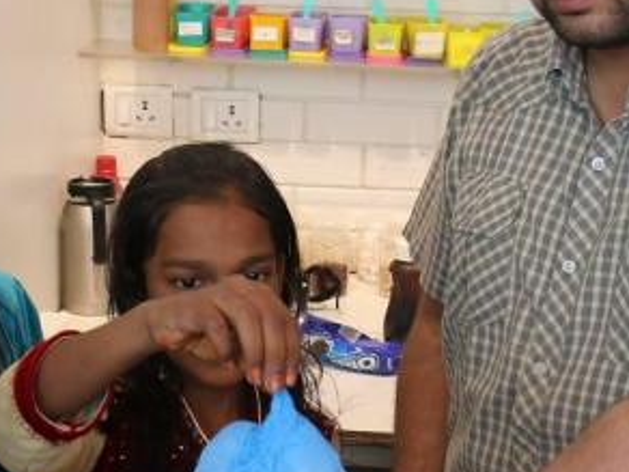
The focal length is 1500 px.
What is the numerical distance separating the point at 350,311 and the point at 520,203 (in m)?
1.56

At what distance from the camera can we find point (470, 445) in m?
1.64

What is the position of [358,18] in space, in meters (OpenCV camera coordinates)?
(0.09, -0.47, 3.27)

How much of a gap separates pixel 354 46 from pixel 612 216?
1.77 m

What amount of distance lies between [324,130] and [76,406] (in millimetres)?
1971

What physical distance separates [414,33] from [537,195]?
1674 mm

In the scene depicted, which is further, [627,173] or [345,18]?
[345,18]

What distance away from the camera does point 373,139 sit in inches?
134

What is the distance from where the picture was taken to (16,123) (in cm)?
282

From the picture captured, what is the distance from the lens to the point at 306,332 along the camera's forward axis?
2.88 metres

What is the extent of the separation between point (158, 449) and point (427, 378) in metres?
0.34

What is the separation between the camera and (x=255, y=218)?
1761 mm

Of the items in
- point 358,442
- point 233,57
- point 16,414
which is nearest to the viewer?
point 16,414

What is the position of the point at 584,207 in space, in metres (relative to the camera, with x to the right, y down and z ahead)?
(0.28, -0.03, 1.57)

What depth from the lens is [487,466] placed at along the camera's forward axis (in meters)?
1.62

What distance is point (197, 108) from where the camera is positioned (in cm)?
342

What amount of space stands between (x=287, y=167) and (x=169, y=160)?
161cm

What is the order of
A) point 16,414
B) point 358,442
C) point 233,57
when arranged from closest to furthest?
point 16,414, point 358,442, point 233,57

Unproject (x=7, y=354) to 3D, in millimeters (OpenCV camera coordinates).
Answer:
(-410, 158, 1984)

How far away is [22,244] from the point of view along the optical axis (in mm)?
2900

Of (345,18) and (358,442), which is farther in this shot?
(345,18)

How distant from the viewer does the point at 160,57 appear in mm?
3300

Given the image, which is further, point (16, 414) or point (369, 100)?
point (369, 100)
